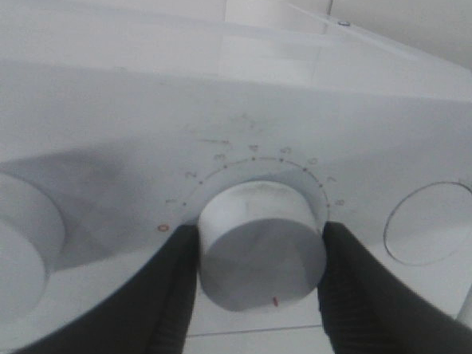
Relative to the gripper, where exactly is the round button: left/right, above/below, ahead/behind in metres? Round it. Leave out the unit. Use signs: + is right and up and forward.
(0.06, 0.00, 0.01)
